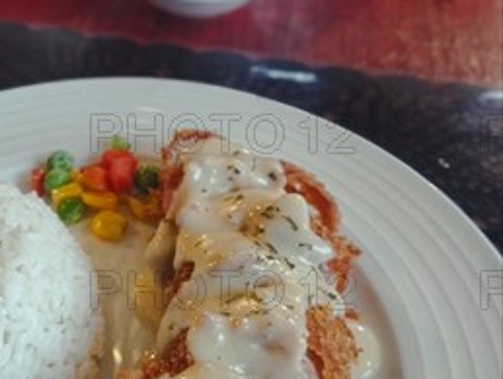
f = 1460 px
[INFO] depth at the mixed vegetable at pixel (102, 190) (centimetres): 57.5
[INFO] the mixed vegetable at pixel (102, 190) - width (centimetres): 5.2
